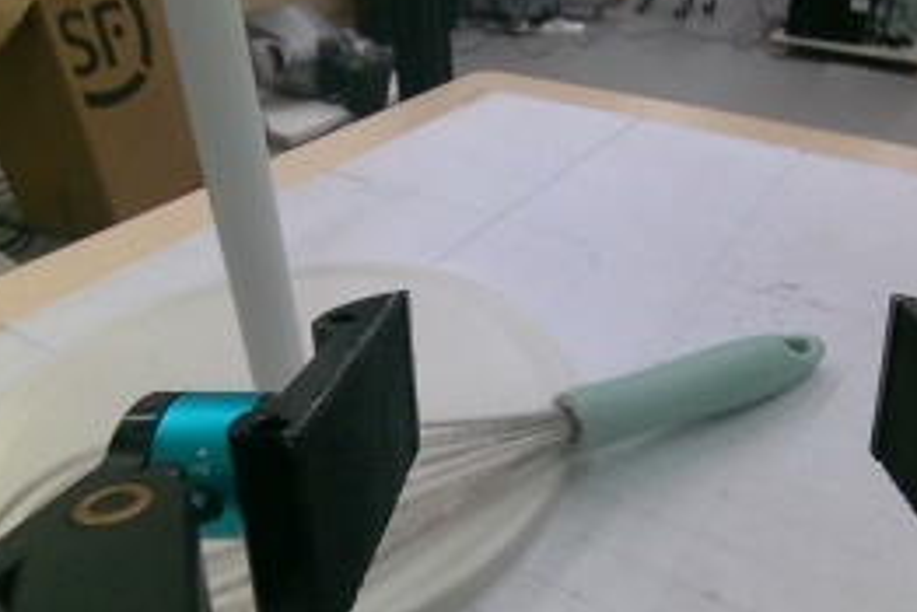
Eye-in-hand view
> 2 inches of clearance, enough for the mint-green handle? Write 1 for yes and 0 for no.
1
